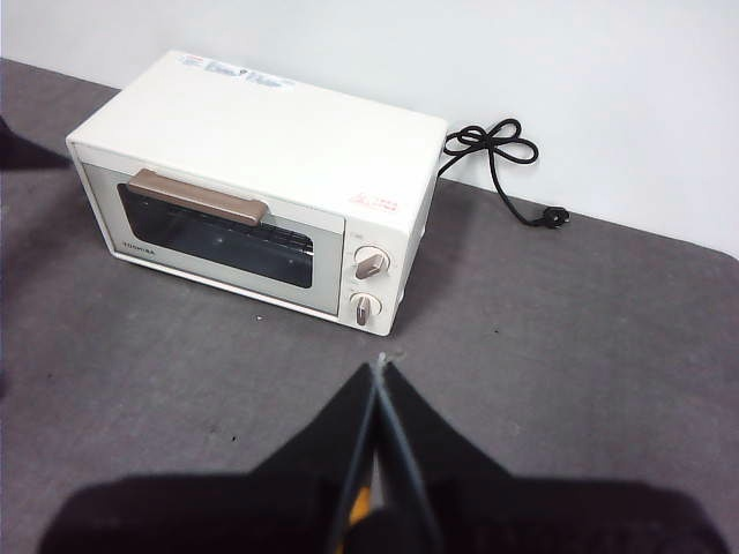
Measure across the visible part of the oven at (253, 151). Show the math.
Real span ≈ 26.8 cm
Edges: (218, 288), (273, 77)
Span in the image = √((273 − 218)² + (288 − 77)²) = 218 px
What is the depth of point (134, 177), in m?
0.523
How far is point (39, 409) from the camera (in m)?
0.541
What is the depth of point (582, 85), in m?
0.724
